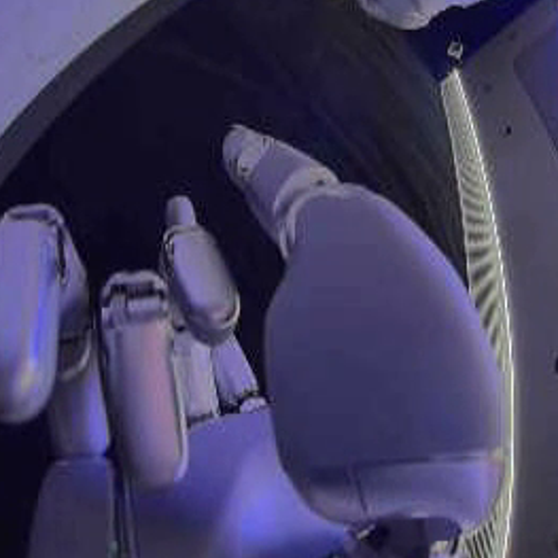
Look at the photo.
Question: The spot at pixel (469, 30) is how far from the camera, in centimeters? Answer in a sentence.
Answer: The estimated depth of the spot at pixel (469, 30) from the camera is 209.0 centimeters.

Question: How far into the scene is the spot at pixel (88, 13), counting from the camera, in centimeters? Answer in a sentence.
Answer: In camera coordinates, the spot at pixel (88, 13) has a depth of 16.1 centimeters.

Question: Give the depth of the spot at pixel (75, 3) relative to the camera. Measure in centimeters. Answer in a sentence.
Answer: From the viewpoint of this photo, the spot at pixel (75, 3) is 13.9 centimeters away.

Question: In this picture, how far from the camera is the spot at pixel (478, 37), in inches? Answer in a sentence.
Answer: From where the picture was taken, the spot at pixel (478, 37) is about 82.4 inches away.

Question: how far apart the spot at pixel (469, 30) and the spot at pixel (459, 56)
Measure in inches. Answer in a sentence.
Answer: A straight line from the spot at pixel (469, 30) to the spot at pixel (459, 56) would be 10.0 inches long.

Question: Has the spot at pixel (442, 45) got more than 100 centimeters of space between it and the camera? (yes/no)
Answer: yes

